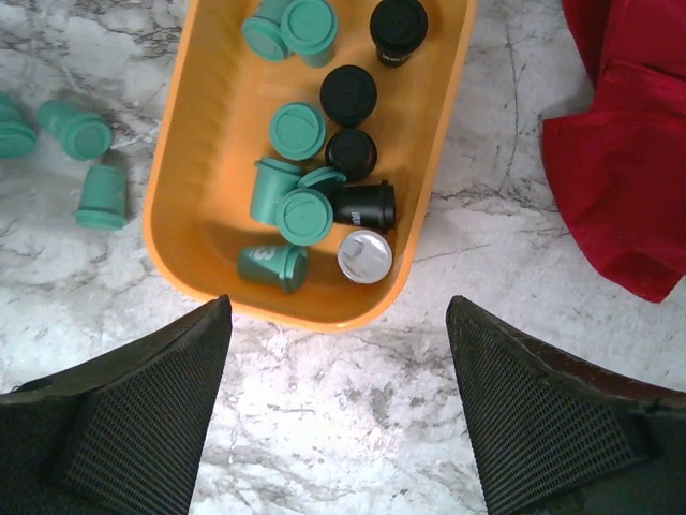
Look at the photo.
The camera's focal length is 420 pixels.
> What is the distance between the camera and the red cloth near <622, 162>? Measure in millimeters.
Close to 271 mm.
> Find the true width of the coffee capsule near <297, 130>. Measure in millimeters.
Somewhere near 35 mm.
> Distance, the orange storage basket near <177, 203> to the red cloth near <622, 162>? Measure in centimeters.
Roughly 29.2 cm in a straight line.
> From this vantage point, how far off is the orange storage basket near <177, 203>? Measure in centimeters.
Somewhere near 27.7 cm.
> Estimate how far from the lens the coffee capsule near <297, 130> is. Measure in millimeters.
265 mm.
